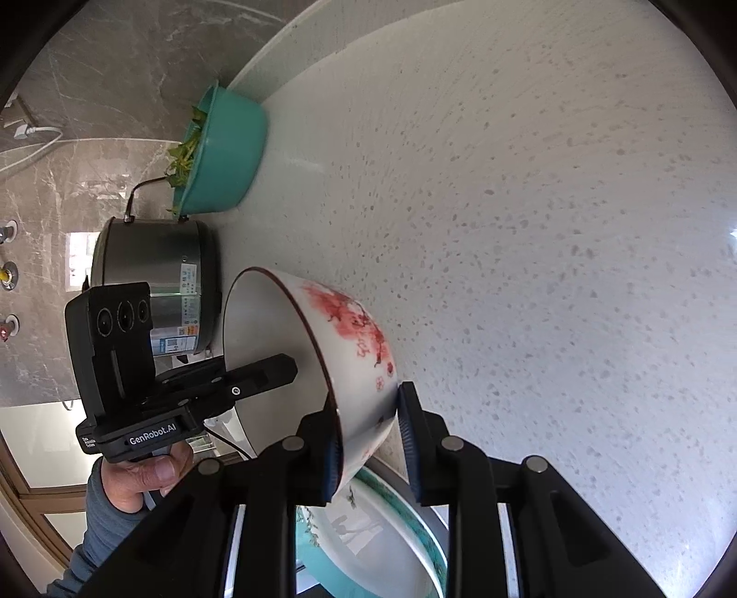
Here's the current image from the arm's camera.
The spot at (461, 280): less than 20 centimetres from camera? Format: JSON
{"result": true}

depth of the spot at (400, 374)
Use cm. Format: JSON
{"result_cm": 17.6}

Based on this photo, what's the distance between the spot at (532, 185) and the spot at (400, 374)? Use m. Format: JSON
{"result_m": 0.135}

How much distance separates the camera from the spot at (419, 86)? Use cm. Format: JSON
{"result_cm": 14.3}

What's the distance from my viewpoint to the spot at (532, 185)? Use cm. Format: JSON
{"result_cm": 11.1}

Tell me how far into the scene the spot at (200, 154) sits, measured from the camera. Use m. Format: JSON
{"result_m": 0.220}

